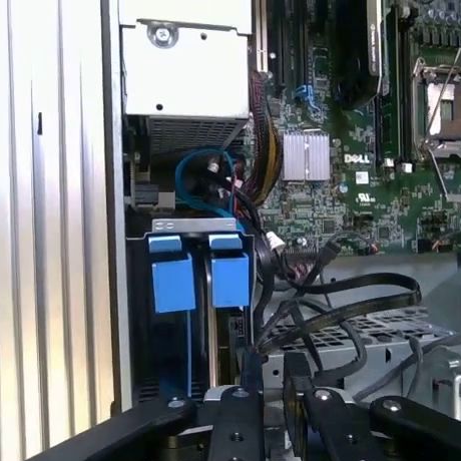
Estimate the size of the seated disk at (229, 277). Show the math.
True span ≈ 3.8 cm
Edge pixels: (228, 233), (231, 305)
Apparent span = √((231 - 228)² + (305 - 233)²) = 72 px
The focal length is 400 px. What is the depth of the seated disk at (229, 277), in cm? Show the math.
Distance from the camera = focal length · true span / apparent span = 400 · 3.8 / 72 = 21.1 cm
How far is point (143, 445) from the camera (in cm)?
9.7
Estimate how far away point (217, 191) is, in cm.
27.3
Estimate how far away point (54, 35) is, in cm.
33.5
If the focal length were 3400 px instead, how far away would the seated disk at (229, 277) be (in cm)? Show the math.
Distance from the camera = focal length · true span / apparent span = 3400 · 3.8 / 72 = 179.4 cm
